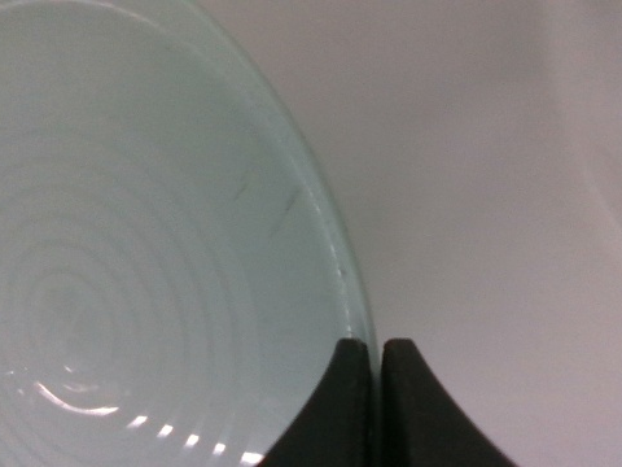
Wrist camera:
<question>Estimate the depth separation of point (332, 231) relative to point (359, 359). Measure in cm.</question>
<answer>8.6 cm</answer>
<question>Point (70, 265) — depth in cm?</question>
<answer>14.5 cm</answer>
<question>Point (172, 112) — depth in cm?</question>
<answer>12.9 cm</answer>
